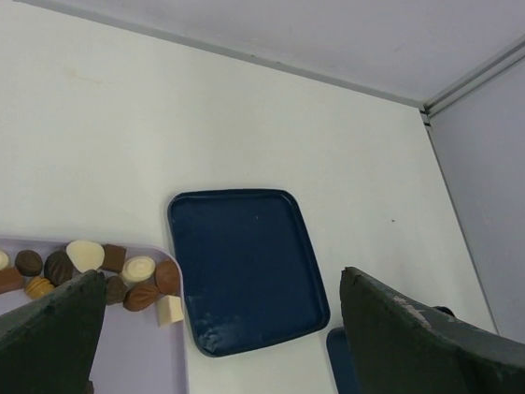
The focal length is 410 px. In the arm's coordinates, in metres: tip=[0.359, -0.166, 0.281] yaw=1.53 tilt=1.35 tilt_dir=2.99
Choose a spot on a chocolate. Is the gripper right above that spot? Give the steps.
Chocolate: pixel (4, 281)
Where the gripper would land: (89, 359)
Gap right in the picture ~ -0.081 m
Gap up in the picture ~ 0.057 m
Picture right, in the arm's axes = (cos(yaw), sin(yaw)) = (cos(1.53), sin(1.53)) = (0.041, 0.999)
Picture up, in the arm's axes = (-sin(yaw), cos(yaw)) = (-0.999, 0.041)
Move = gap right * picture right + gap up * picture up = -0.081 * (0.041, 0.999) + 0.057 * (-0.999, 0.041) = (-0.060, -0.079) m
Goal = tip + move = (0.359, -0.166) + (-0.060, -0.079) = (0.299, -0.245) m
Length of the move = sqrt((-0.060)**2 + (-0.079)**2) = 0.099 m
Lined up (within 0.02 m)? 0.099 >= 0.02, so no
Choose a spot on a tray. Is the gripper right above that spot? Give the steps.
Tray: pixel (254, 290)
Where the gripper would land: (89, 359)
Gap right in the picture ~ 0.175 m
Gap up in the picture ~ 0.086 m
Picture right, in the arm's axes = (cos(yaw), sin(yaw)) = (cos(1.53), sin(1.53)) = (0.041, 0.999)
Picture up, in the arm's axes = (-sin(yaw), cos(yaw)) = (-0.999, 0.041)
Move = gap right * picture right + gap up * picture up = 0.175 * (0.041, 0.999) + 0.086 * (-0.999, 0.041) = (-0.079, 0.178) m
Goal = tip + move = (0.359, -0.166) + (-0.079, 0.178) = (0.280, 0.012) m
Length of the move = sqrt((-0.079)**2 + 0.178**2) = 0.195 m
Lined up (within 0.02 m)? 0.195 >= 0.02, so no
